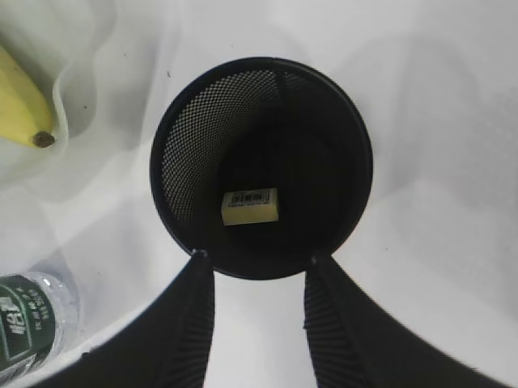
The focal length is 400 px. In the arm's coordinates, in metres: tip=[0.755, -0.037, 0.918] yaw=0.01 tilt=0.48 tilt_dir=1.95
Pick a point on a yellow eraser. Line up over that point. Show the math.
Yellow eraser: at (251, 206)
Spot straight below the gripper: (288, 223)
Error right in the image ≈ -0.019 m
Error up in the image ≈ 0.012 m
Image right, in the arm's axes = (cos(yaw), sin(yaw)) = (cos(0.01), sin(0.01)) = (1.000, 0.010)
Image up, in the arm's axes = (-sin(yaw), cos(yaw)) = (-0.010, 1.000)
Move = error right × image right + error up × image up = -0.019 × (1.000, 0.010) + 0.012 × (-0.010, 1.000) = (-0.019, 0.012) m
New position = tip + move = (0.755, -0.037) + (-0.019, 0.012) = (0.736, -0.025) m
Distance to move = √((-0.019)² + 0.012²) = 0.022 m
Lined up already (within 0.02 m)? 0.022 ≥ 0.02, so no
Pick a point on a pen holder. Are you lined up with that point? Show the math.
Pen holder: at (175, 133)
Spot straight below the gripper: (288, 223)
Error right in the image ≈ -0.038 m
Error up in the image ≈ 0.044 m
Image right, in the arm's axes = (cos(yaw), sin(yaw)) = (cos(0.01), sin(0.01)) = (1.000, 0.010)
Image up, in the arm's axes = (-sin(yaw), cos(yaw)) = (-0.010, 1.000)
Move = error right × image right + error up × image up = -0.038 × (1.000, 0.010) + 0.044 × (-0.010, 1.000) = (-0.038, 0.044) m
New position = tip + move = (0.755, -0.037) + (-0.038, 0.044) = (0.717, 0.007) m
Distance to move = √((-0.038)² + 0.044²) = 0.058 m
Lined up (within 0.02 m)? 0.058 ≥ 0.02, so no
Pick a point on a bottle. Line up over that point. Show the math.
Bottle: at (28, 324)
Spot straight below the gripper: (288, 223)
Error right in the image ≈ -0.134 m
Error up in the image ≈ -0.050 m
Image right, in the arm's axes = (cos(yaw), sin(yaw)) = (cos(0.01), sin(0.01)) = (1.000, 0.010)
Image up, in the arm's axes = (-sin(yaw), cos(yaw)) = (-0.010, 1.000)
Move = error right × image right + error up × image up = -0.134 × (1.000, 0.010) + (-0.050) × (-0.010, 1.000) = (-0.134, -0.051) m
New position = tip + move = (0.755, -0.037) + (-0.134, -0.051) = (0.621, -0.088) m
Distance to move = √((-0.134)² + (-0.051)²) = 0.143 m
Lined up already (within 0.02 m)? 0.143 ≥ 0.02, so no
